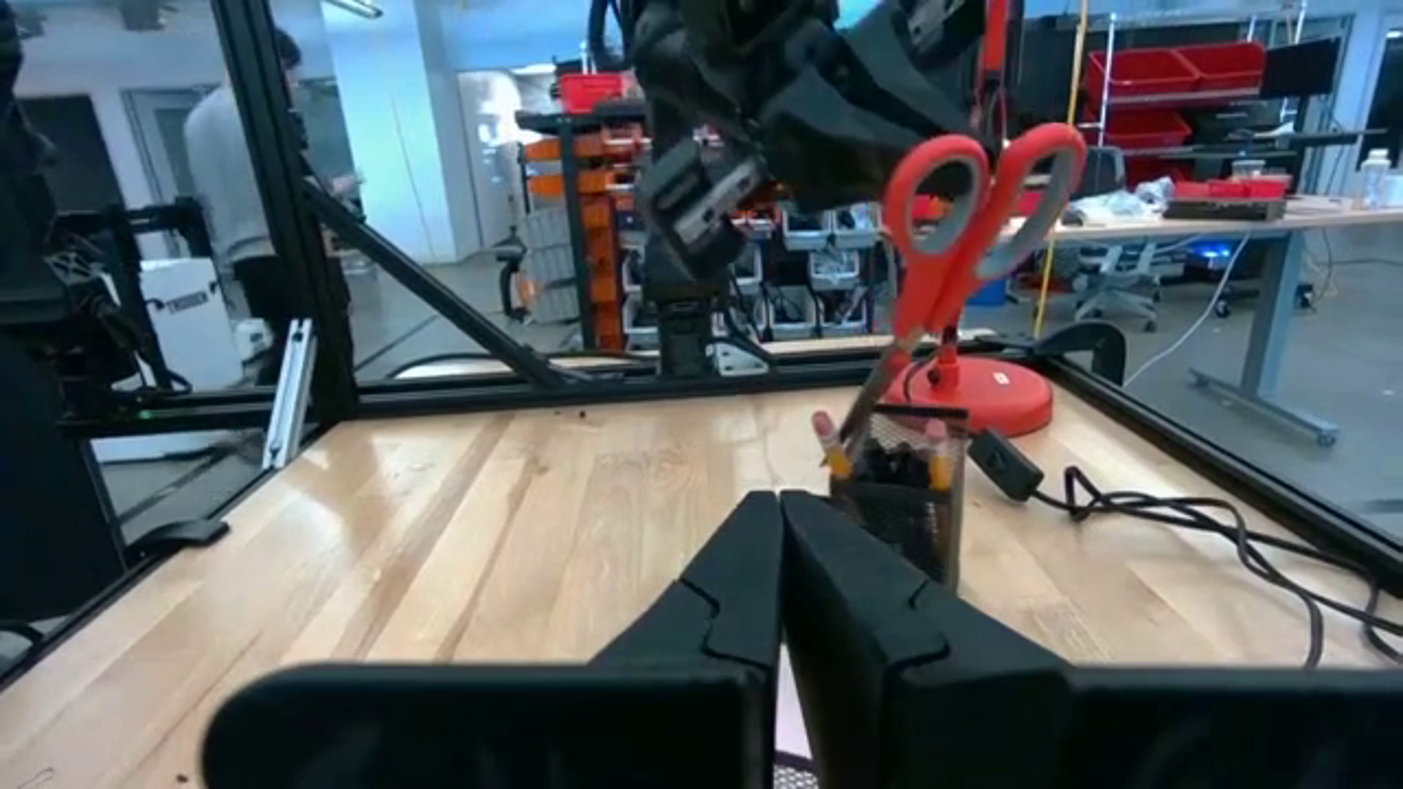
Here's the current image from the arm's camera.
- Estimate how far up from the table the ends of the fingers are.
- The tips are 196 millimetres up.
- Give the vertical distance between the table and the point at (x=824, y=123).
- Its height is 251 millimetres.
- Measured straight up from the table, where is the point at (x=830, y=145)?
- Its height is 243 millimetres.
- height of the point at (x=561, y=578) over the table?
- It's 0 millimetres up.
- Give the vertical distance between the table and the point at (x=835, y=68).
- It's 272 millimetres up.
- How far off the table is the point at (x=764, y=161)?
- It's 237 millimetres up.
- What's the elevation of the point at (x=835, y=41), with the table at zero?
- It's 282 millimetres up.
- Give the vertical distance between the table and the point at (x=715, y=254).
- Its height is 197 millimetres.
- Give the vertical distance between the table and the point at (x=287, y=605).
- It's 0 millimetres up.
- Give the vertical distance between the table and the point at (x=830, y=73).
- It's 270 millimetres up.
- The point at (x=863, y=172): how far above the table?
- Its height is 232 millimetres.
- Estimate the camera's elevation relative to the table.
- The camera is at 253 millimetres.
